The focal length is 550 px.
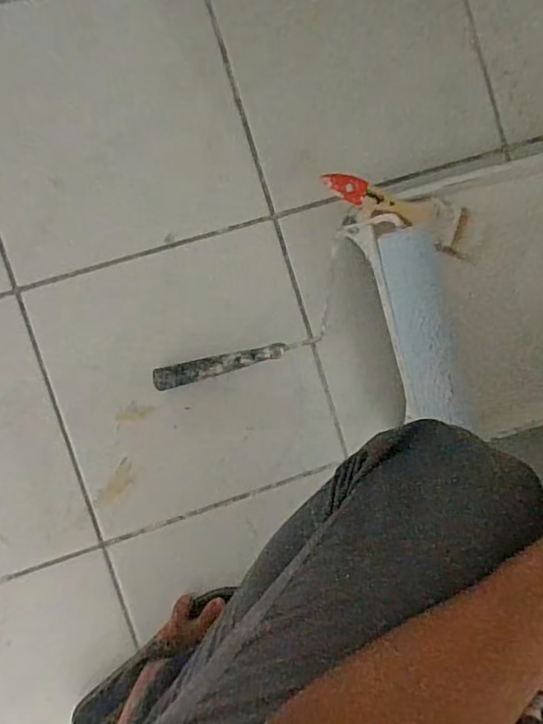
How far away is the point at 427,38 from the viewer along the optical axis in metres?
0.662

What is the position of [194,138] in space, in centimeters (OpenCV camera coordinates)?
(-8.8, -25.7, 62.8)

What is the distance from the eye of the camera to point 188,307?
0.632 meters

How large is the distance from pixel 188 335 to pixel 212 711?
15.05 inches

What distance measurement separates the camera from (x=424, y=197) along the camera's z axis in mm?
584

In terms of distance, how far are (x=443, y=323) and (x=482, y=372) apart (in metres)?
0.098

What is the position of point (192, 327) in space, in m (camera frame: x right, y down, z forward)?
(-0.092, -0.040, 0.633)

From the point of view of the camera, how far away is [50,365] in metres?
0.599

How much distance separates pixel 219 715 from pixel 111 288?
0.422m

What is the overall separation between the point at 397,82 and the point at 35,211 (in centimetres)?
45.1

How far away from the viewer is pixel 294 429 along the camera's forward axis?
654 millimetres

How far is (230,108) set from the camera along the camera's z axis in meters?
0.630

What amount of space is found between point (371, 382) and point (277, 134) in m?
0.310

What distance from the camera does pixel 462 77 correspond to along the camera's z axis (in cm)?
66.9

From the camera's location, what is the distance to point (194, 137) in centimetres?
62.8

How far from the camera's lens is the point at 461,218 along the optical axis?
1.961 ft

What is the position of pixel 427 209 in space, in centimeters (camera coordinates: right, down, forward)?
(16.6, -16.2, 58.1)

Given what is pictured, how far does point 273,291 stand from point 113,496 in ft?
0.979

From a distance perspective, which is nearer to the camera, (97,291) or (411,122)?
(97,291)
